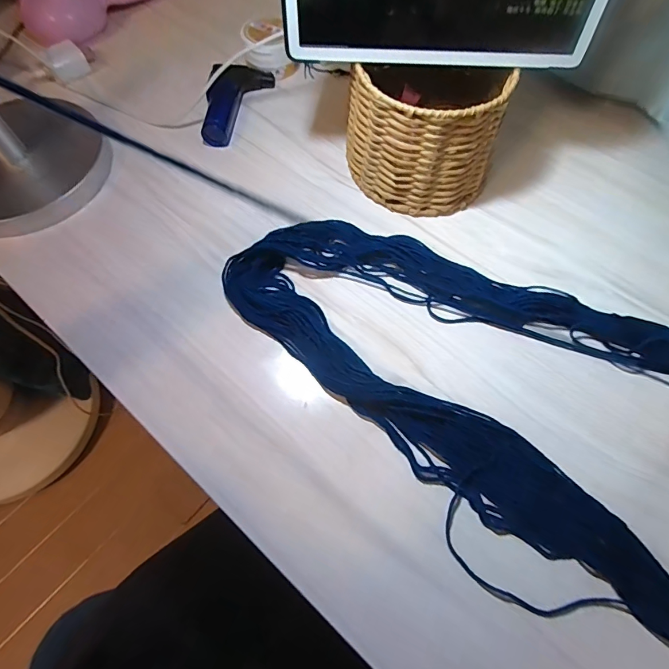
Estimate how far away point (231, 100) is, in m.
0.45
